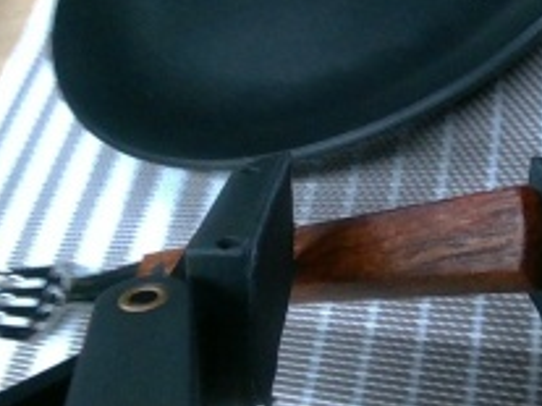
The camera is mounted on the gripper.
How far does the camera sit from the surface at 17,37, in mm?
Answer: 290mm
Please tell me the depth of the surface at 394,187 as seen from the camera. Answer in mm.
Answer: 150mm
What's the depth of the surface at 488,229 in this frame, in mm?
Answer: 86mm
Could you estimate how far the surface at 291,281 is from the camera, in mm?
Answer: 101mm
